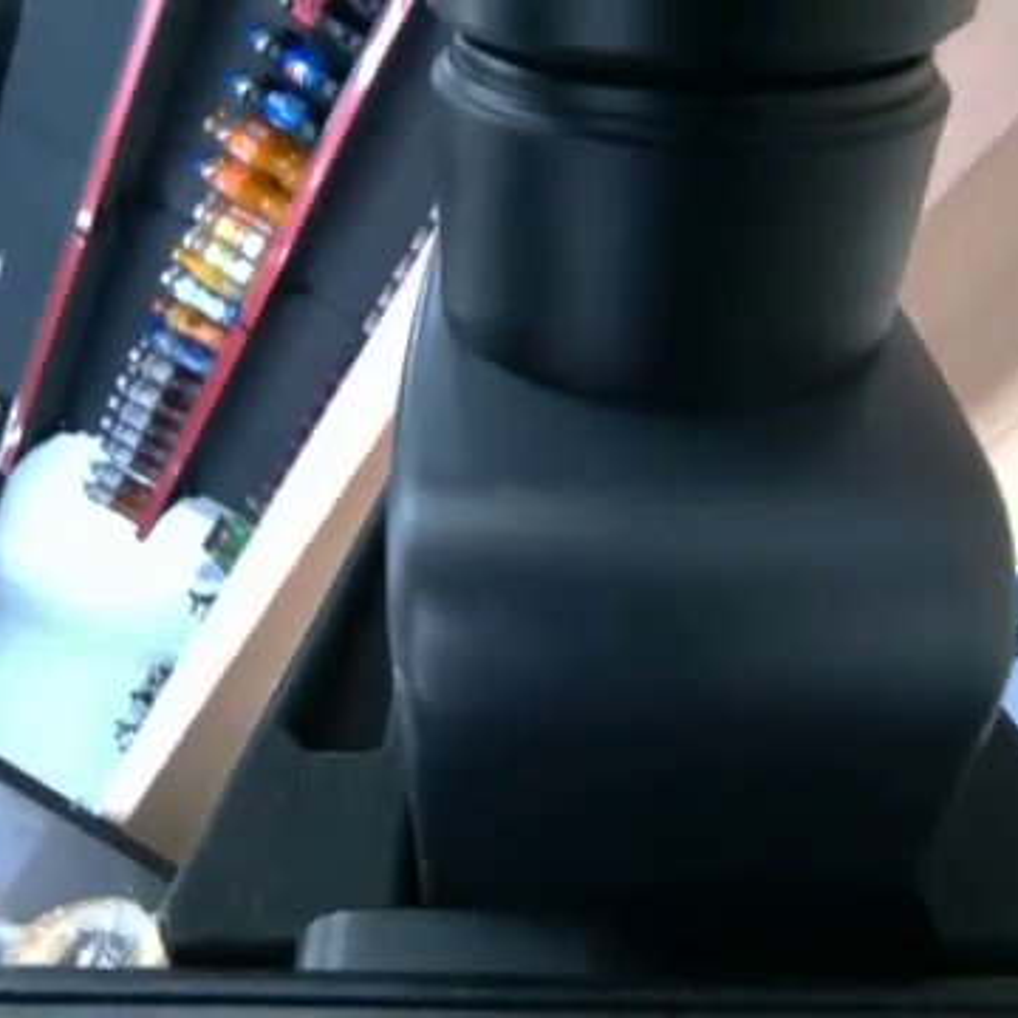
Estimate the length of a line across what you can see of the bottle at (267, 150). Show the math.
Physical size: about 20.8 cm
Edge pixels: (211, 117), (303, 172)
Size in the image = sqrt((303 - 211)^2 + (172 - 117)^2) = 107 px
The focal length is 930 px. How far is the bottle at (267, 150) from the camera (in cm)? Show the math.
Depth = focal length * physical size / size in the image = 930 * 20.8 / 107 = 180.8 cm
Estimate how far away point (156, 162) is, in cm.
189.1
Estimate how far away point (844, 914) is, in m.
0.068
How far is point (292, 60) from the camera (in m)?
1.710
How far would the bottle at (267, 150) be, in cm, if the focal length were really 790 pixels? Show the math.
Depth = focal length * physical size / size in the image = 790 * 20.8 / 107 = 153.6 cm
